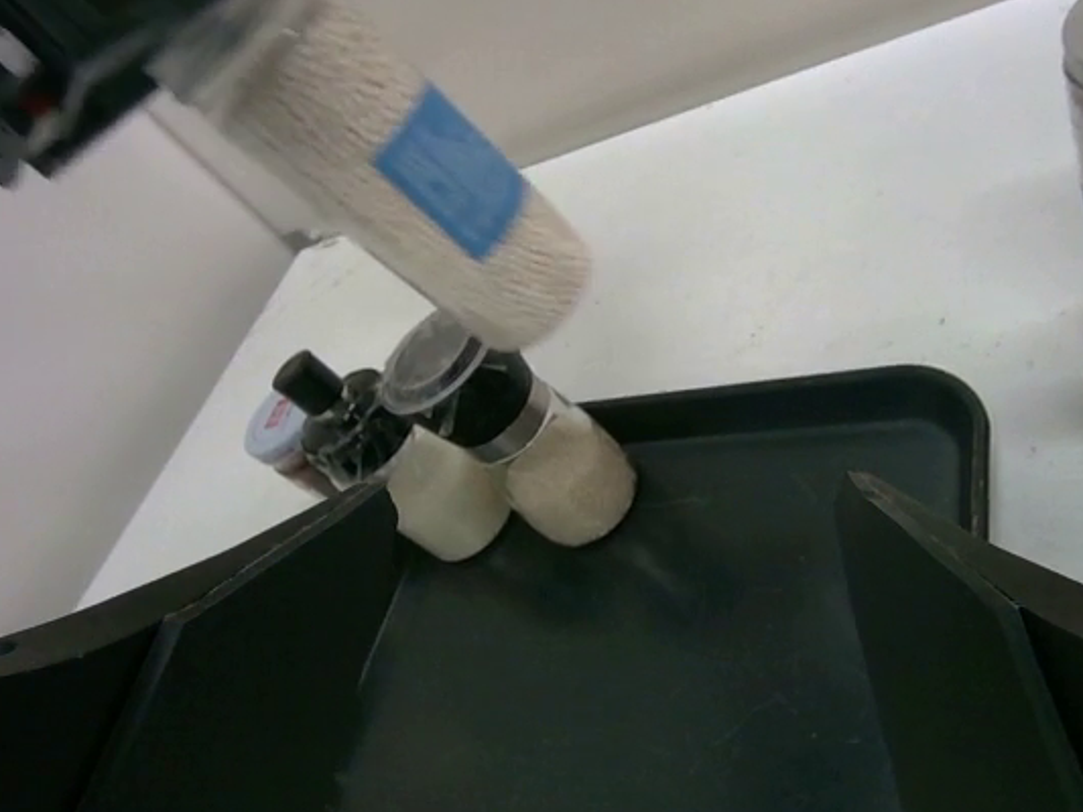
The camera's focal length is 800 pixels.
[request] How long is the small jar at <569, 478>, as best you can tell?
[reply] 5.5 inches.
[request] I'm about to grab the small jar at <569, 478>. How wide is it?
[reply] 1.7 inches.
